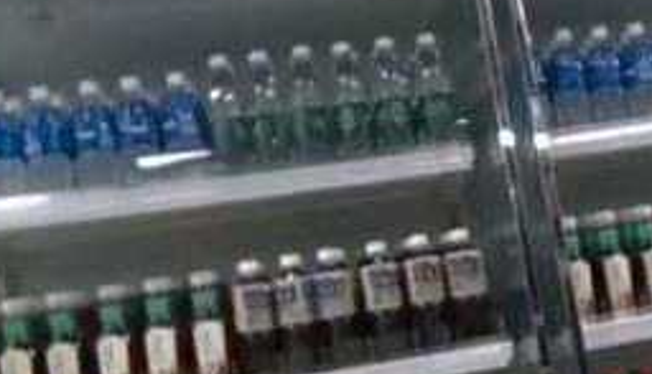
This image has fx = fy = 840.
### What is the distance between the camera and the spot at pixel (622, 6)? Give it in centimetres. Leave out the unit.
173

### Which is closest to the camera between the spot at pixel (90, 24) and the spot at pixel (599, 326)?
spot at pixel (599, 326)

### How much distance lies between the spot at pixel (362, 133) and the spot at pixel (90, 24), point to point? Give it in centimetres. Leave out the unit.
54

